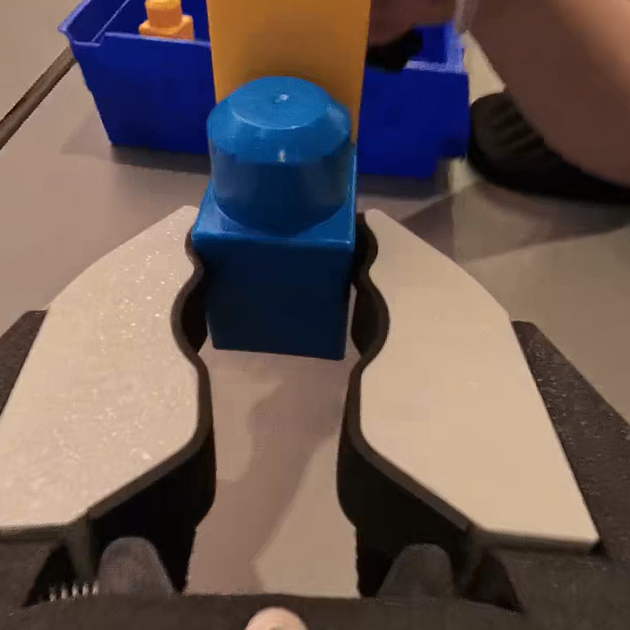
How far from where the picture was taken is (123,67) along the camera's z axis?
0.38m

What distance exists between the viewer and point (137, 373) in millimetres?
82

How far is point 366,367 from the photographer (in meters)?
0.09

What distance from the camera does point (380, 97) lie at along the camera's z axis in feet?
1.22

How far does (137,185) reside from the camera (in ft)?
1.37

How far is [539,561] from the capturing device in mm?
66

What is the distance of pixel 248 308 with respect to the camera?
0.399ft

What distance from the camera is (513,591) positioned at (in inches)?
2.48

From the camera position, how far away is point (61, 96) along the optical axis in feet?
1.59
